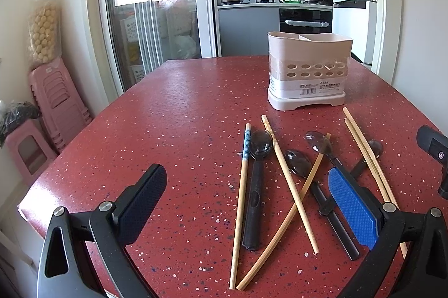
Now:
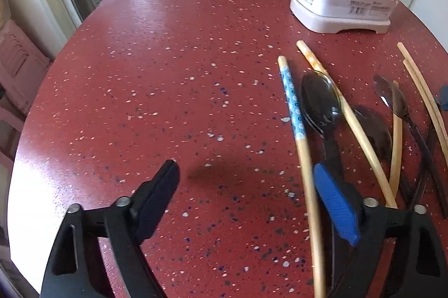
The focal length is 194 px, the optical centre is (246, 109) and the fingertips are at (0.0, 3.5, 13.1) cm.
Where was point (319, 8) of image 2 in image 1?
[279, 94]
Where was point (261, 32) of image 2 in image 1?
[242, 111]
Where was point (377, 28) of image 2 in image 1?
[331, 101]
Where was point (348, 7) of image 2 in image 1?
[300, 90]
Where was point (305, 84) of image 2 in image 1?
[253, 135]
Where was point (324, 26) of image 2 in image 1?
[283, 105]
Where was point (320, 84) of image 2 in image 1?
[263, 136]
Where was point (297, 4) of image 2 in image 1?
[269, 93]
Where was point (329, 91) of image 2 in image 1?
[267, 139]
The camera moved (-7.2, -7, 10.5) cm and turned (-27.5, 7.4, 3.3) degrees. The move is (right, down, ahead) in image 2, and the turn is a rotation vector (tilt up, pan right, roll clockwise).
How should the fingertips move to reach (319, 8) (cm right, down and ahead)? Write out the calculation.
Match in image 1: (279, 94)
Lens distortion: too large to triangulate
Depth by eye ~ 18.3 cm
Right of the camera ~ 8.1 cm
Down from the camera ~ -11.3 cm
Offset = (right, down, depth) - fingertips = (8.1, -11.3, 18.3) - (0.0, 3.5, 13.1) = (8.1, -14.8, 5.2) cm
Between the fingers? no
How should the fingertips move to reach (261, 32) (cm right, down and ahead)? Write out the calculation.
Match in image 1: (242, 111)
Lens distortion: small
Corrected for the turn = (242, 111) rotated by (27.5, -7.4, -3.3) degrees = (211, 11)
Shift in x = 211 - 261 = -50 px
Pixels from centre = 211 - 246 = -35 px
Depth = (focal length * move right - pixels from centre * move ahead) / shift = (194 * (-7.2) - (-35) * 10.5) / (-50) = (-1396.8 - (-367.5)) / (-50) = -1029.3 / (-50) = 20.6 cm
Right of the camera ~ 1.6 cm
Down from the camera ~ -8.7 cm
Offset = (right, down, depth) - fingertips = (1.6, -8.7, 20.6) - (0.0, 3.5, 13.1) = (1.6, -12.2, 7.5) cm
Between the fingers? no
